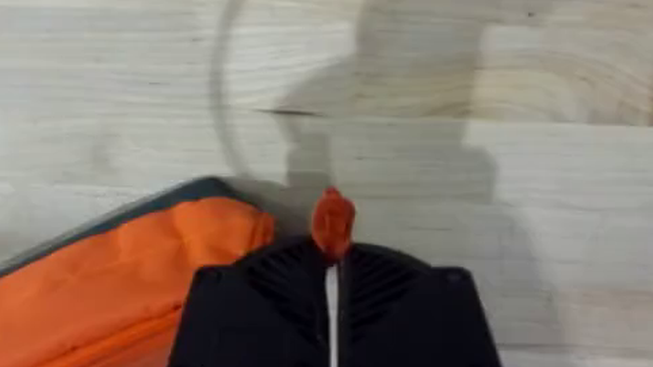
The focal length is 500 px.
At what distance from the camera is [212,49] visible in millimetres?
251

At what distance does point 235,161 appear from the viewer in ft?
0.876

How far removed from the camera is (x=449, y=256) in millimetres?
278

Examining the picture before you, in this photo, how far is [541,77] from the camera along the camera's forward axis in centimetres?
25.0

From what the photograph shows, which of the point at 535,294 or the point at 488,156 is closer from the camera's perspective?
the point at 488,156

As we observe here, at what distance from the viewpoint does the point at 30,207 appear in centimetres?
27.8

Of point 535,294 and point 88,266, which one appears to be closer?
point 88,266

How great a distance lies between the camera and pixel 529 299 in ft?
0.932

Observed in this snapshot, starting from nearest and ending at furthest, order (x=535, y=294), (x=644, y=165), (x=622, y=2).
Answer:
(x=622, y=2)
(x=644, y=165)
(x=535, y=294)

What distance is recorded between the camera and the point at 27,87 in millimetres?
259

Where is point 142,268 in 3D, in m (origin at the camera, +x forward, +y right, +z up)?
(0.237, -0.088, -0.041)

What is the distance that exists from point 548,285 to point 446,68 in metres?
0.137

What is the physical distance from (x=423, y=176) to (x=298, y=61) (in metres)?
0.089

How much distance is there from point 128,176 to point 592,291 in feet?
0.883

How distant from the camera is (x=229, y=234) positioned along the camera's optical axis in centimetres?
23.6

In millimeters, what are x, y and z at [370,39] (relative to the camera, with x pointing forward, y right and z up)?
(248, 22, 71)

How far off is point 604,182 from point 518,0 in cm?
10.6

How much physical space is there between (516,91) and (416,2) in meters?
0.068

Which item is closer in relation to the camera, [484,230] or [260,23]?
[260,23]

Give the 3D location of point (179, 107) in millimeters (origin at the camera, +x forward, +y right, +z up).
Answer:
(260, -77, 39)

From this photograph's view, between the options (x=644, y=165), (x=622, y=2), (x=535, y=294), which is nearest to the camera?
(x=622, y=2)

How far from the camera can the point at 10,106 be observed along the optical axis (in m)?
0.262

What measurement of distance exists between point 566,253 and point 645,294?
2.13 inches
